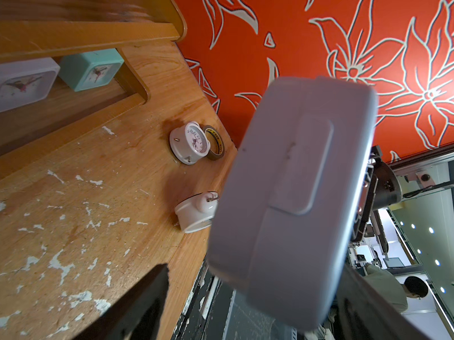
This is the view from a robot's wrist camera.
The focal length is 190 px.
Prompt: Along the viewing direction, how far away is the white round clock at (189, 142)?
Response: 419 millimetres

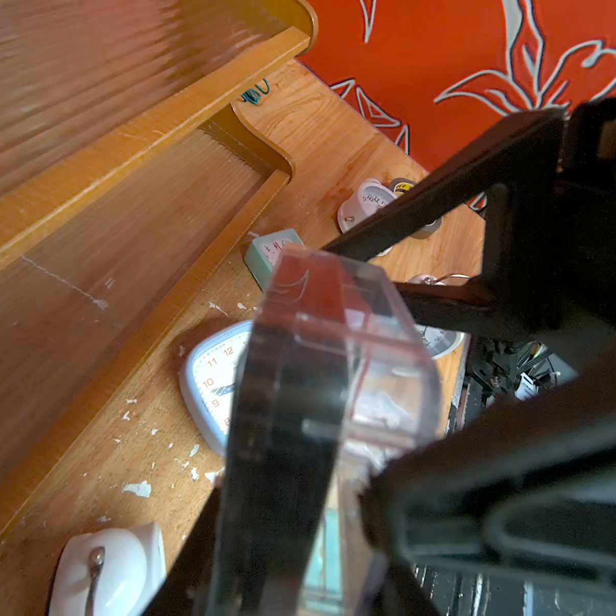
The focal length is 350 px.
Prompt: Along the viewing direction, how far away is the small white square clock at (263, 255)?
Response: 351 millimetres

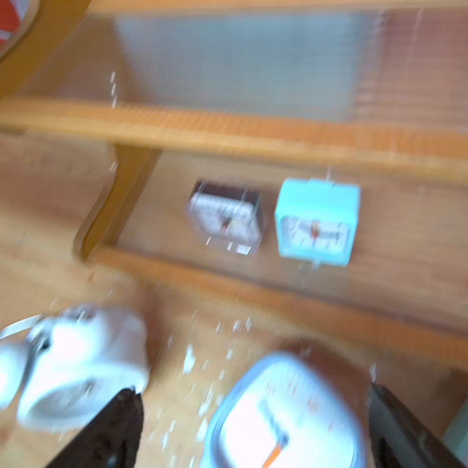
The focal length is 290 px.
Prompt: Along the viewing direction, how far away is the tiny teal square clock at (318, 206)?
Response: 218 millimetres

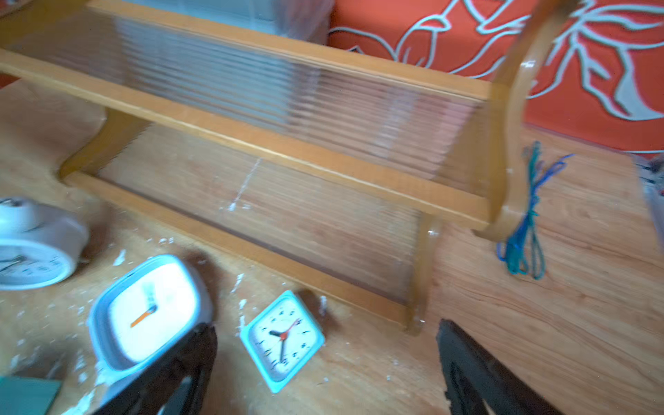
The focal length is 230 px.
Prompt: Along the viewing direction, how far away is the tiny square clock at (282, 338)?
Response: 227 millimetres

